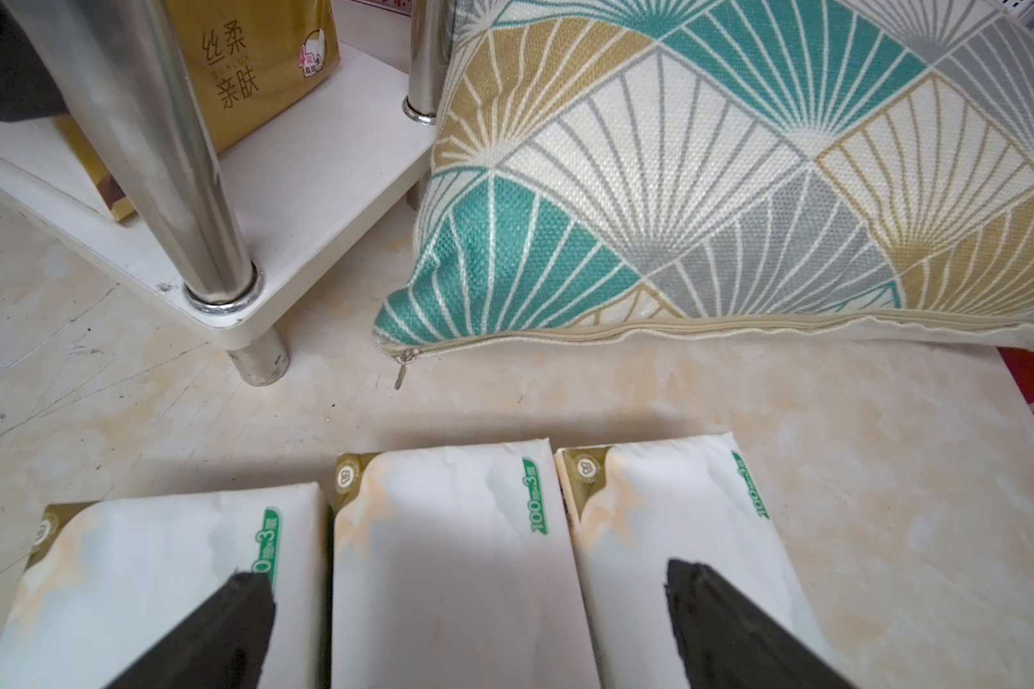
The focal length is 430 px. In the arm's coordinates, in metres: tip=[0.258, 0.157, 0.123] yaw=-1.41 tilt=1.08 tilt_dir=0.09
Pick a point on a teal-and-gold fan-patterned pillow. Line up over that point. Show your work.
Teal-and-gold fan-patterned pillow: at (722, 155)
Where the gripper would land: (448, 627)
Offset right in the picture ≈ 0.089 m
Offset up in the picture ≈ 0.135 m
Picture right, in the arm's axes = (cos(yaw), sin(yaw)) = (cos(-1.41), sin(-1.41)) = (0.160, -0.987)
Picture up, in the arm's axes = (-sin(yaw), cos(yaw)) = (0.987, 0.160)
Move = offset right × picture right + offset up × picture up = 0.089 × (0.160, -0.987) + 0.135 × (0.987, 0.160) = (0.147, -0.066) m
Target = tip + move = (0.258, 0.157) + (0.147, -0.066) = (0.405, 0.091) m
Length of the move = √(0.147² + (-0.066)²) = 0.161 m
Lined up already (within 0.02 m)? 0.161 ≥ 0.02, so no
